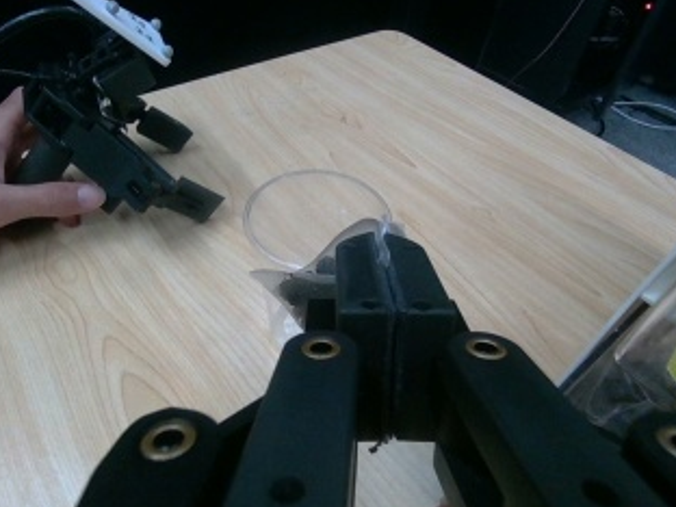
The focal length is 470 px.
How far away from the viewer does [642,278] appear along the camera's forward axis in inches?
13.67

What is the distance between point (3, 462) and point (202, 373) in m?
0.101

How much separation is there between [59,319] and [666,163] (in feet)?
6.120

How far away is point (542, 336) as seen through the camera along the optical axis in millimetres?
304

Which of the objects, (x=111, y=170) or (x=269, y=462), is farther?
(x=111, y=170)

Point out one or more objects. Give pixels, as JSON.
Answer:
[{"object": "clear plastic cup", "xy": [319, 217]}, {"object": "small clear packet", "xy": [300, 289]}]

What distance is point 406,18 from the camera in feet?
4.637

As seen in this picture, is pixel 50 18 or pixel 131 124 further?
pixel 131 124

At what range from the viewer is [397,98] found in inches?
19.49

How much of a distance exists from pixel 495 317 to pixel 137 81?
26.9 centimetres

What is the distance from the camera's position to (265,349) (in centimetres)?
27.9

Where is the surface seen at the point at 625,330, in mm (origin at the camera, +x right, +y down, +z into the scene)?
(98, 26, 162)

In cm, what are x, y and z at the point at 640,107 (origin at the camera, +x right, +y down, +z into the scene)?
(118.0, -57.2, 185.0)

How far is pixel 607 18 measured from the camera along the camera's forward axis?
1.449 metres

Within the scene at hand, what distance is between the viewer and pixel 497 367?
6.9cm

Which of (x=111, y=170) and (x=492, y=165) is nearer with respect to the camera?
(x=111, y=170)

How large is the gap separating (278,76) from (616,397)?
1.445 feet

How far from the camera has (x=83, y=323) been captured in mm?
280
